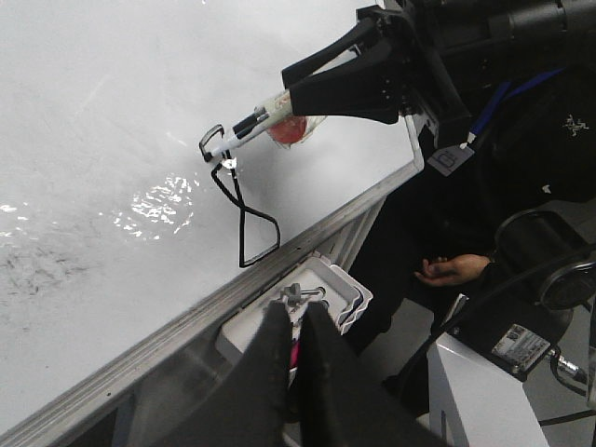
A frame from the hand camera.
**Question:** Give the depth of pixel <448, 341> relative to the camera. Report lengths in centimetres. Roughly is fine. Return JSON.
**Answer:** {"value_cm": 52}

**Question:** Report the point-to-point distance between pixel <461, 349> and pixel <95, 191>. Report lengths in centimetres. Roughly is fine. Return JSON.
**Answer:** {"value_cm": 42}

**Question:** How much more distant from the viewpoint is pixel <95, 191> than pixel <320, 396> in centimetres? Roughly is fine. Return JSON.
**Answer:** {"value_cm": 19}

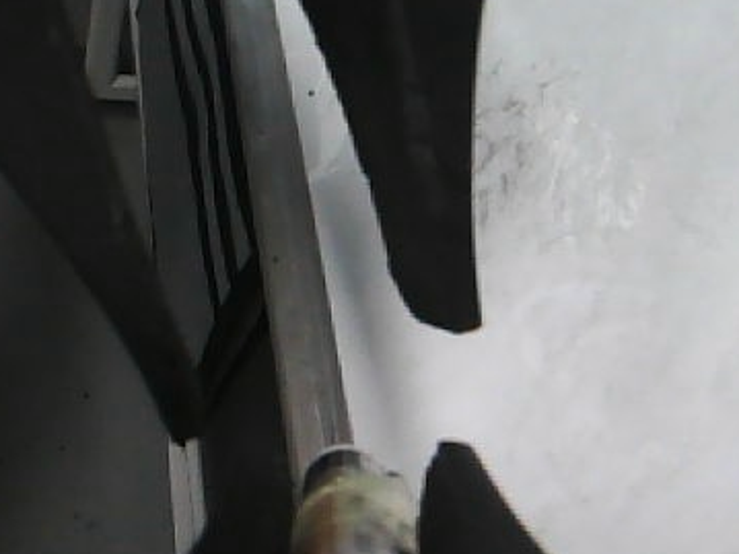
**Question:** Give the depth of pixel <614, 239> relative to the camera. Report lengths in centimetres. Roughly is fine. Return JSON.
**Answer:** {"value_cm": 27}

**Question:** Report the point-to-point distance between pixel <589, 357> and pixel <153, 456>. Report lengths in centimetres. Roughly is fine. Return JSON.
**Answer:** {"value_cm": 99}

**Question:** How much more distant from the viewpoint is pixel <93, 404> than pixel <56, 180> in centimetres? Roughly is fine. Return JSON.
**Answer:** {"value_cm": 106}

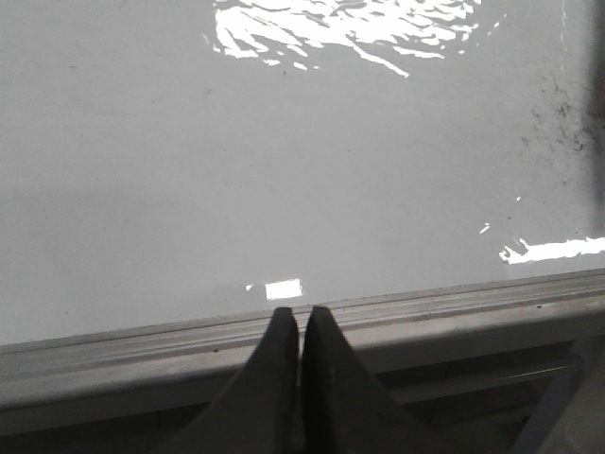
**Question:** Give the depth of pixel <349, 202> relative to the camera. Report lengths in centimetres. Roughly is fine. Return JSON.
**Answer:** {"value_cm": 17}

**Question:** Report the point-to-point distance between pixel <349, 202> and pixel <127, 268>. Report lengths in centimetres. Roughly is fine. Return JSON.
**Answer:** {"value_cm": 8}

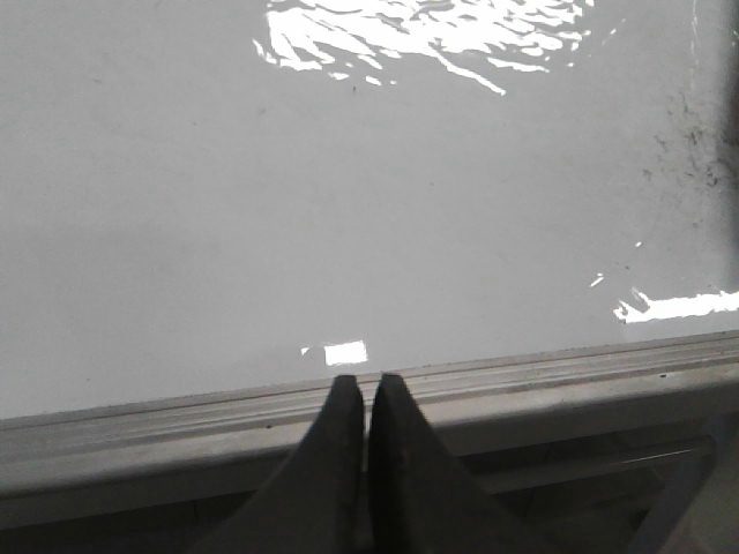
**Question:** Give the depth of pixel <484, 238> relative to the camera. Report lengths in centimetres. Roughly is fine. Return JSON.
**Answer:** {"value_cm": 18}

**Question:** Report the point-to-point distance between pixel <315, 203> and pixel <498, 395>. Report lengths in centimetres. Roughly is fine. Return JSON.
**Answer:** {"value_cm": 8}

